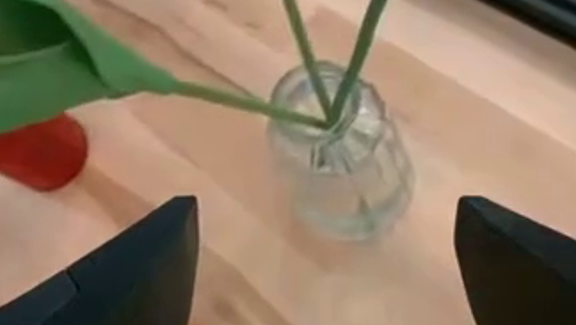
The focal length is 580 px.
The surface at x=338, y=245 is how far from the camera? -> Depth: 12.3 inches.
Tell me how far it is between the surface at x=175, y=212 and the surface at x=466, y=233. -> It's about 2.0 inches.
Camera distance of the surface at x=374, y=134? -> It's 9.1 inches away.
